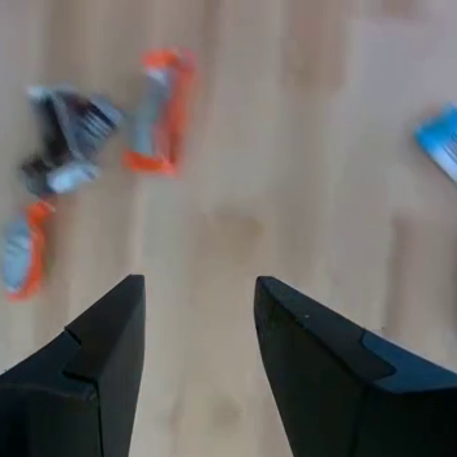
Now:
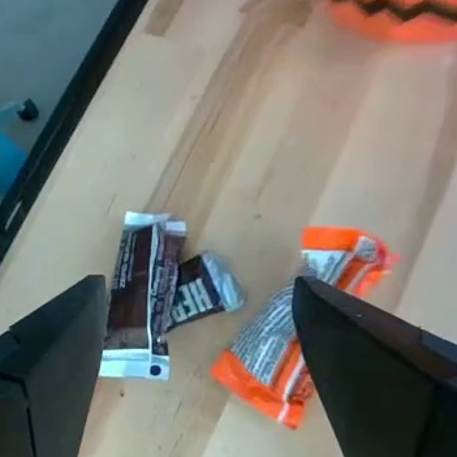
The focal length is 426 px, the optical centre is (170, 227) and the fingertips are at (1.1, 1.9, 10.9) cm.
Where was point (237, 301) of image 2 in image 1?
[121, 118]
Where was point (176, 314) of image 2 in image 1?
[91, 141]
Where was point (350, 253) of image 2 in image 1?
[174, 65]
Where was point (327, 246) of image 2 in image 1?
[159, 65]
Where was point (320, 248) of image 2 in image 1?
[156, 67]
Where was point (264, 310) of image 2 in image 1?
[137, 117]
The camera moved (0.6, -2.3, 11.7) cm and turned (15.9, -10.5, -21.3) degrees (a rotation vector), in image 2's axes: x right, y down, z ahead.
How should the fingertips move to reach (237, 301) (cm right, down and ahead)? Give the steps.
In image 1: (121, 118)
Lens distortion: small
Without the rotation = (121, 118) rotated by (-15.9, 10.5, 21.3) degrees = (219, 240)
Shift in y = 240 - 301 = -61 px
Pixels from centre = 240 - 227 = 13 px
Depth = (focal length * move down - pixels from centre * move ahead) / shift = (426 * (-2.3) - 13 * 11.7) / (-61) = (-979.8 - 152.1) / (-61) = -1131.9 / (-61) = 18.6 cm
Right of the camera = (x - centre x) * depth / focal length = (237 - 170) * 18.6 / 426 = 2.9 cm
Down from the camera = (y - centre y) * depth / focal length = (301 - 227) * 18.6 / 426 = 3.2 cm
Offset = (right, down, depth) - fingertips = (2.9, 3.2, 18.6) - (1.1, 1.9, 10.9) = (1.8, 1.3, 7.7) cm
Would closing now pinch that exact spot? no
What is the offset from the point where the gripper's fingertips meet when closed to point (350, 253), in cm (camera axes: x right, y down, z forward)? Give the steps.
In image 1: (174, 65)
Lens distortion: small
Without the rotation = (174, 65) rotated by (-15.9, 10.5, 21.3) degrees = (285, 211)
Shift in x = 285 - 350 = -65 px
Pixels from centre = 285 - 170 = 115 px
Depth = (focal length * move right - pixels from centre * move ahead) / shift = (426 * 0.6 - 115 * 11.7) / (-65) = (255.6 - 1345.5) / (-65) = -1089.9 / (-65) = 16.8 cm
Right of the camera = (x - centre x) * depth / focal length = (350 - 170) * 16.8 / 426 = 7.1 cm
Down from the camera = (y - centre y) * depth / focal length = (253 - 227) * 16.8 / 426 = 1.0 cm
Offset = (right, down, depth) - fingertips = (7.1, 1.0, 16.8) - (1.1, 1.9, 10.9) = (6.0, -0.9, 5.9) cm
Would closing now pinch that exact spot? no
